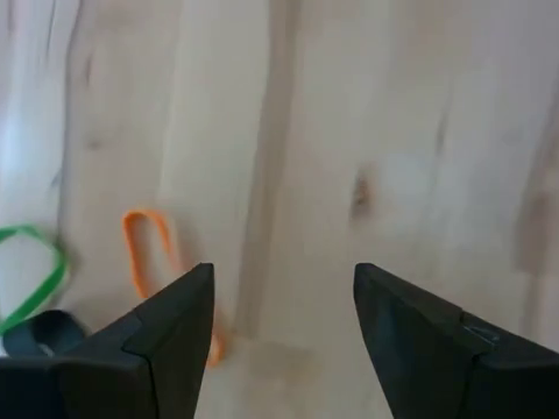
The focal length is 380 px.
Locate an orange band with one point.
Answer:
[151, 251]

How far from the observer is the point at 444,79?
6.29 inches

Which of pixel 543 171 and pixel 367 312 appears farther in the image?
pixel 543 171

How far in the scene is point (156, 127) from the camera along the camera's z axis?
17.3 cm

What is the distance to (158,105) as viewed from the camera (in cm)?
17.3

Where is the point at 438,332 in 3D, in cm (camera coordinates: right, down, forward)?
(2.8, 2.2, 6.9)

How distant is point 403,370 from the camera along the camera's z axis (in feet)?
0.265

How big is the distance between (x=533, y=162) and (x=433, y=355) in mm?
121

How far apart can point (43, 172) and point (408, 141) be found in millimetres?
171

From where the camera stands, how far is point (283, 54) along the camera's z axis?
0.548 ft

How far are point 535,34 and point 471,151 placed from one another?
0.170 feet

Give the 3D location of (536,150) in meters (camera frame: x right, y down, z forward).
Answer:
(0.101, -0.023, 0.156)

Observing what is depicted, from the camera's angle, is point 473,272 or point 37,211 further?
point 37,211

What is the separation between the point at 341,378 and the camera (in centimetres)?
16.2

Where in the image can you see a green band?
(5, 274)

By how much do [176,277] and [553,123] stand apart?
0.552 ft

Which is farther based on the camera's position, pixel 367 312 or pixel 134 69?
pixel 134 69

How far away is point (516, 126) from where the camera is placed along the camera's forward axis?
0.157m

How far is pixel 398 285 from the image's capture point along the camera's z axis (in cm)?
9.1
